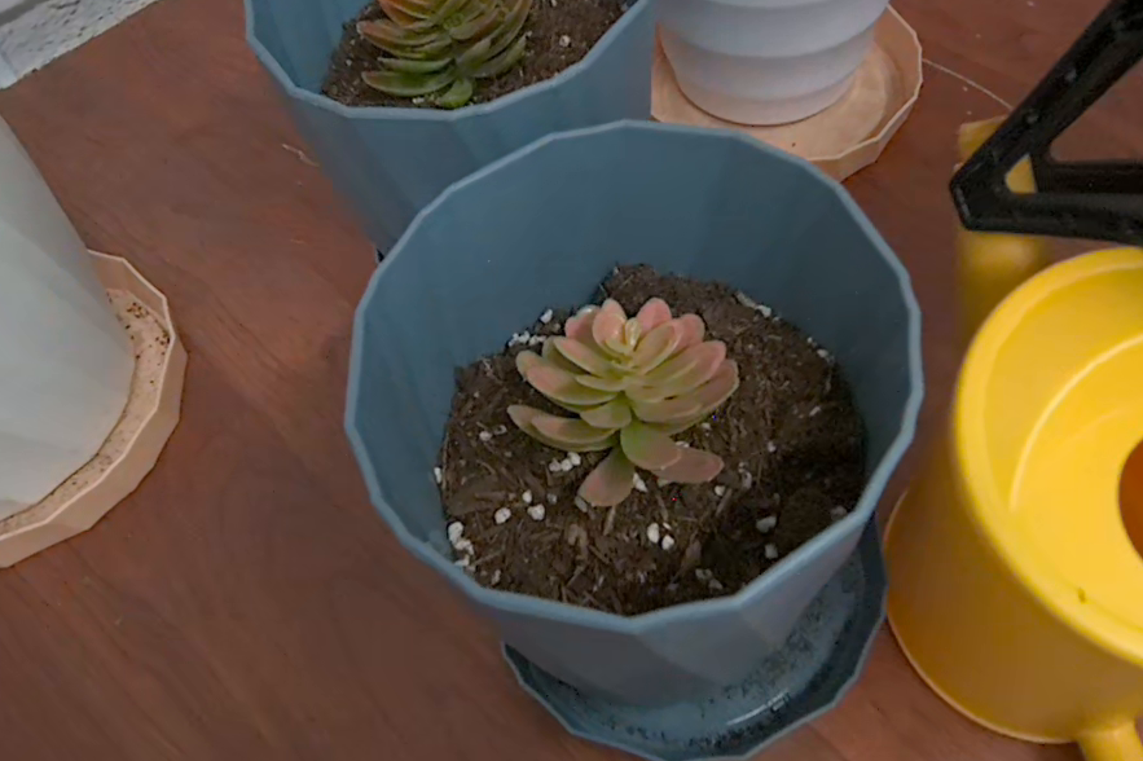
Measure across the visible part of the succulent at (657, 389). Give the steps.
True size ~ 6.2 cm
Edge pixels: (519, 428), (735, 368)
Size in the image = sqrt((735 - 519)**2 + (428 - 368)**2) = 224 px
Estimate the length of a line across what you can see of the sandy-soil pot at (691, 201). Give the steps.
True size ~ 13.7 cm
Edge pixels: (417, 218), (850, 550)
Size in the image = sqrt((850 - 417)**2 + (550 - 218)**2) = 546 px
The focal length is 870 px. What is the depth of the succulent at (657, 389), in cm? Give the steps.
Depth = focal length * true size / size in the image = 870 * 6.2 / 224 = 24.1 cm
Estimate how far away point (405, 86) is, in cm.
30.8
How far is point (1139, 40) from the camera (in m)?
0.208
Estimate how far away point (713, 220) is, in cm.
25.9
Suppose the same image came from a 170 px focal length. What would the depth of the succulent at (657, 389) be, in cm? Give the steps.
Depth = focal length * true size / size in the image = 170 * 6.2 / 224 = 4.7 cm
